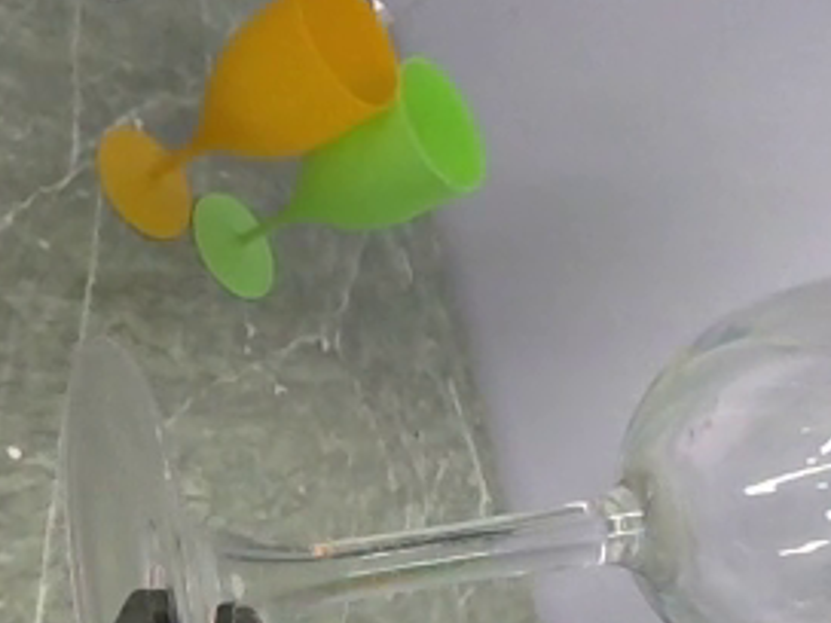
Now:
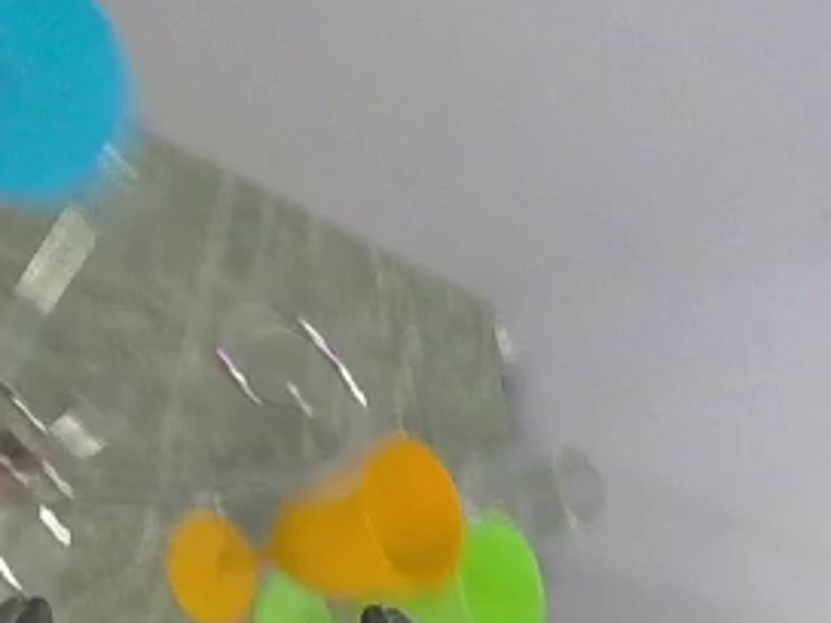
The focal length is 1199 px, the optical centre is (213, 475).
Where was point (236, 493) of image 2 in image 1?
[152, 110]
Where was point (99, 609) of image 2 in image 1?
[41, 208]
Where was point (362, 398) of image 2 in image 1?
hidden
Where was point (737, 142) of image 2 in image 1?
out of view
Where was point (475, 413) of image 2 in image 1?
hidden
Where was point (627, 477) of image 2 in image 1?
[522, 103]
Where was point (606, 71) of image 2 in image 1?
out of view
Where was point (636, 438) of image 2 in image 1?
[524, 63]
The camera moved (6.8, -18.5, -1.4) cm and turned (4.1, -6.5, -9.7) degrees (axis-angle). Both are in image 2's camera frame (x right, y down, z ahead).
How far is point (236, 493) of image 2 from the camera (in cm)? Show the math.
Same point in image 1: (152, 110)
Lens distortion: small
Without the rotation = (152, 110) rotated by (-4.1, 6.5, 9.7) degrees = (342, 207)
Disparity in y = 207 − 493 = -286 px
Pixels from centre = 207 − 475 = -268 px
Depth = (focal length × move down − pixels from centre × move ahead) ÷ disparity = (1199 × (-18.5) − (-268) × (-1.4)) ÷ (-286) = (-22181.5 − 375.2) ÷ (-286) = -22556.7 ÷ (-286) = 78.9 cm
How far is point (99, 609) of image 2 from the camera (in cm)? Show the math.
Same point in image 1: (41, 208)
Lens distortion: small
Without the rotation = (41, 208) rotated by (-4.1, 6.5, 9.7) degrees = (218, 285)
Disparity in y = 285 − 609 = -324 px
Pixels from centre = 285 − 475 = -190 px
Depth = (focal length × move down − pixels from centre × move ahead) ÷ disparity = (1199 × (-18.5) − (-190) × (-1.4)) ÷ (-324) = (-22181.5 − 266) ÷ (-324) = -22447.5 ÷ (-324) = 69.3 cm
